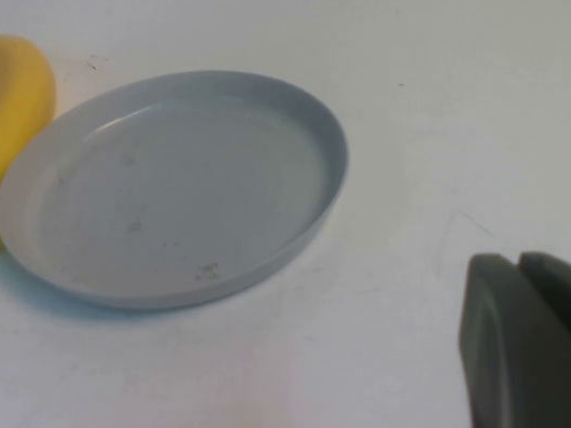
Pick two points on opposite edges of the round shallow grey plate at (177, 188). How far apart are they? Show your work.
True size ≈ 18.8 cm
Edges: (0, 234), (345, 148)
Size in pixels = √((345 - 0)² + (234 - 148)²) = 356 px
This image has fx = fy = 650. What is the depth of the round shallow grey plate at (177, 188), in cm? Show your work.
Distance = focal length × true size / size in pixels = 650 × 18.8 / 356 = 34.3 cm
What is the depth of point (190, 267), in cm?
31.5
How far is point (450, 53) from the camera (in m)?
0.45
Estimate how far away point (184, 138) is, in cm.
40.0
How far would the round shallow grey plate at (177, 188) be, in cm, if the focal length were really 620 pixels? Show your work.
Distance = focal length × true size / size in pixels = 620 × 18.8 / 356 = 32.7 cm
